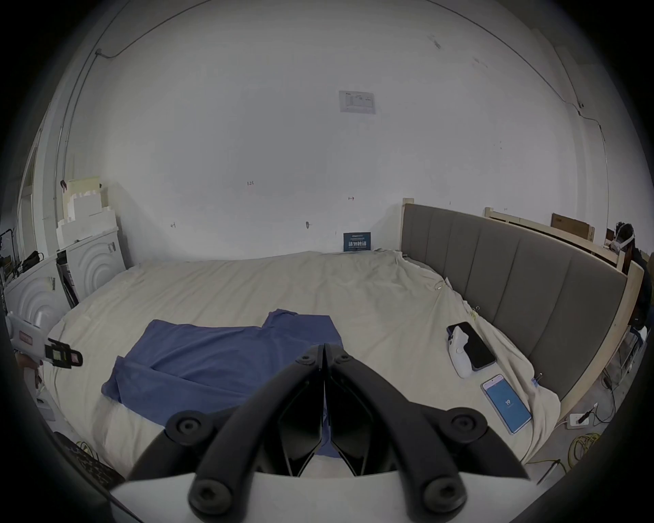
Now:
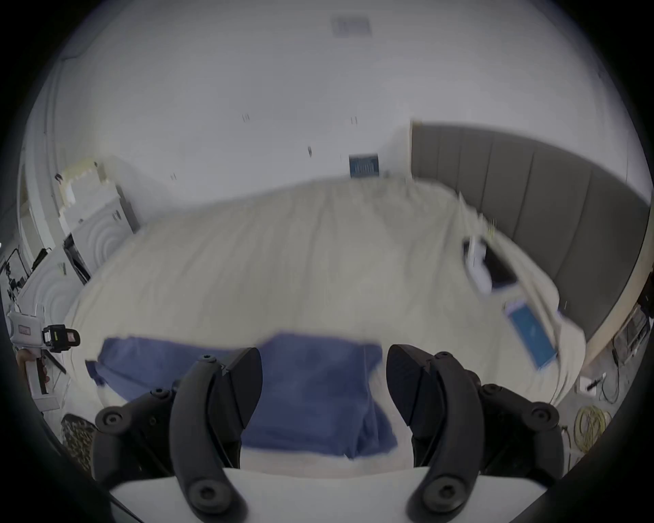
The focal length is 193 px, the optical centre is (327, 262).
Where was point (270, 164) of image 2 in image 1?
[269, 232]
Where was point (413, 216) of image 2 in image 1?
[403, 303]
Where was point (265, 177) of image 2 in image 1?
[263, 243]
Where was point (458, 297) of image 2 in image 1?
[441, 382]
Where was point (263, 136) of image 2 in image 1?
[265, 203]
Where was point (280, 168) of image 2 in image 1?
[278, 236]
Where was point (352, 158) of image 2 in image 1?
[346, 235]
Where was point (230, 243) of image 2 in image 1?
[230, 317]
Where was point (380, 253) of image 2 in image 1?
[374, 343]
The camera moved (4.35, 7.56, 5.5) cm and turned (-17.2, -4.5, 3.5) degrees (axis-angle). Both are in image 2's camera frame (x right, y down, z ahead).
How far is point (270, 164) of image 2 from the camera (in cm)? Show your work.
Same point in image 1: (269, 232)
Lens distortion: too large to triangulate
Depth by eye ≈ 102.7 cm
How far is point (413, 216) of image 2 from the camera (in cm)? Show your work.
Same point in image 1: (403, 303)
Lens distortion: too large to triangulate
Depth by eye ≈ 52.9 cm
